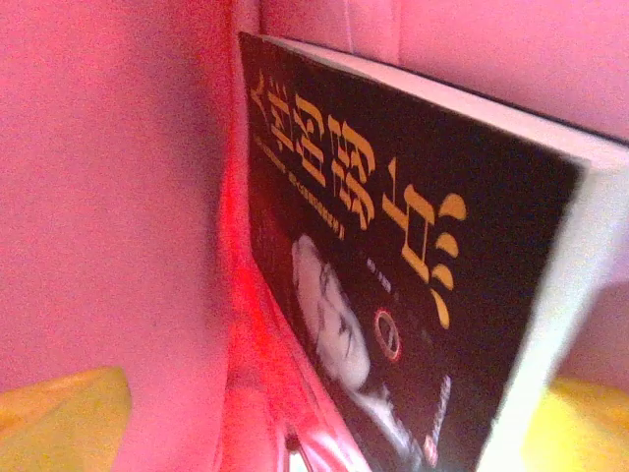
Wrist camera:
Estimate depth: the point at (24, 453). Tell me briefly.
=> The point at (24, 453) has a depth from the camera of 6.3 cm.
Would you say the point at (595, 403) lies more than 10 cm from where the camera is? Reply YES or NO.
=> NO
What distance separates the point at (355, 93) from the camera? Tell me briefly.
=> The camera sees the point at (355, 93) at a depth of 9.2 cm.
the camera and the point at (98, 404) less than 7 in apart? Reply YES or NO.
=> YES
